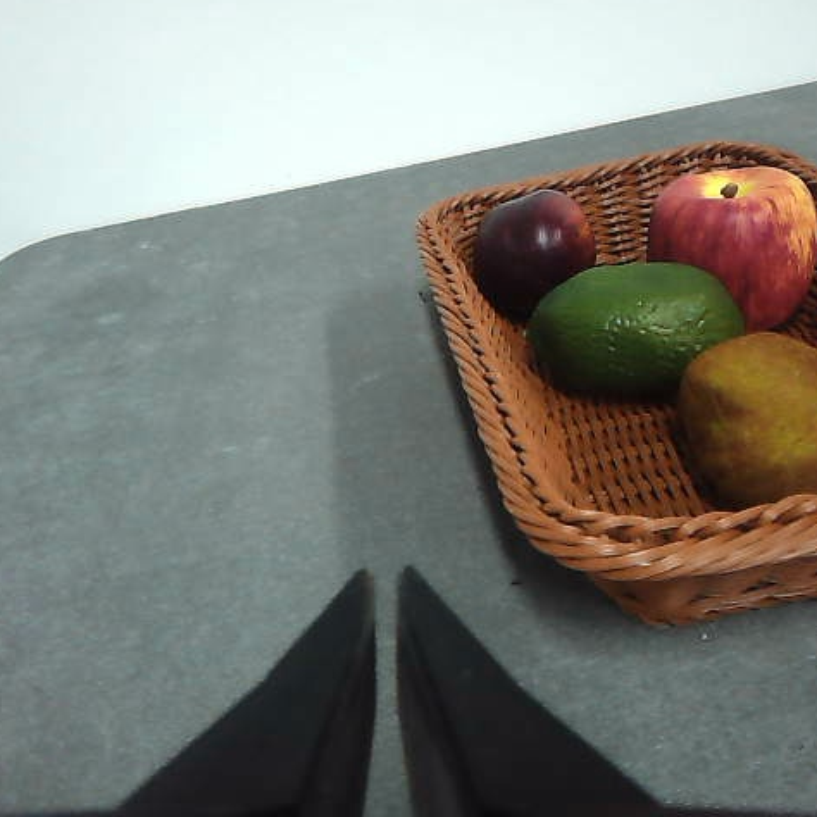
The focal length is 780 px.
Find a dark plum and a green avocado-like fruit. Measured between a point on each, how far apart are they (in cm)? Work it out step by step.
Dark plum: pixel (530, 245), depth ~ 38.0 cm
Green avocado-like fruit: pixel (635, 324), depth ~ 30.7 cm
Gap across the image ~ 5.4 cm
Depth gap = 38.0 - 30.7 = 7.3 cm
Distance = sqrt(gap across the image**2 + depth gap**2) = sqrt(5.4**2 + 7.3**2) = 9.1 cm
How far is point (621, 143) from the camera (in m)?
0.658
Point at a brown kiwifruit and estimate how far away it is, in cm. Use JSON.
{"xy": [781, 419], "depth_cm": 24.6}
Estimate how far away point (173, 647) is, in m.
0.280
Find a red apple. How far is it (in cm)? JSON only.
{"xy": [735, 231], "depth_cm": 32.7}
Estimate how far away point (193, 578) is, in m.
0.307
